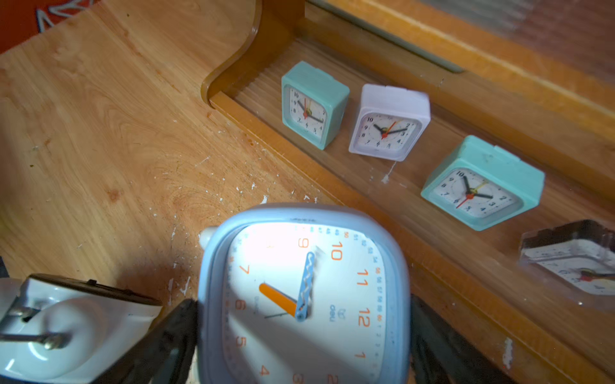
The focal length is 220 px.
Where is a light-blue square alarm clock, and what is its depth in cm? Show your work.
Location: (483, 186)
Edge pixels: (464, 222), (506, 151)
Span in the image = √((506 − 464)² + (222 − 151)²) = 82 px
Physical span ≈ 6.8 cm
Depth = focal length × physical span / span in the image = 220 × 6.8 / 82 = 18.2 cm
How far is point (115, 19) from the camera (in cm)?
37.1
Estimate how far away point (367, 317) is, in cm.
8.8
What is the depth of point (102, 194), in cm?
25.1
